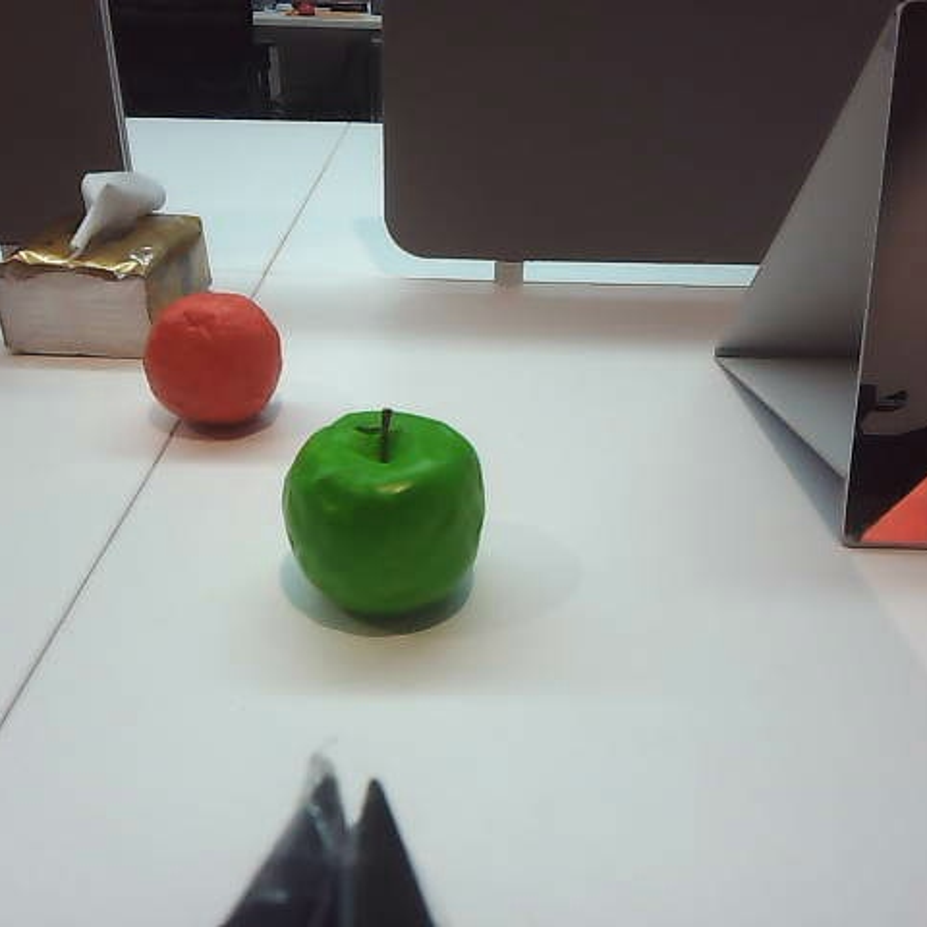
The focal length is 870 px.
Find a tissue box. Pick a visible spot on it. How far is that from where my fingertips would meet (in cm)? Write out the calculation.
Where the fingertips would meet: pixel (345, 816), depth: about 9.5 cm
Tissue box: pixel (91, 304), depth: about 54.9 cm
Ahead = object depth - fingertip depth = 54.9 - 9.5 = 45.4 cm
Right of the fingertips: about -20.3 cm
Down from the fingertips: about -13.9 cm
Distance = sqrt(ahead^2 + right^2 + down^2) = sqrt(45.4^2 + (-20.3)^2 + (-13.9)^2) = 51.6 cm
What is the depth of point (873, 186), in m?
0.405
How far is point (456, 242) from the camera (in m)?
0.692
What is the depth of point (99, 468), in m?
0.450
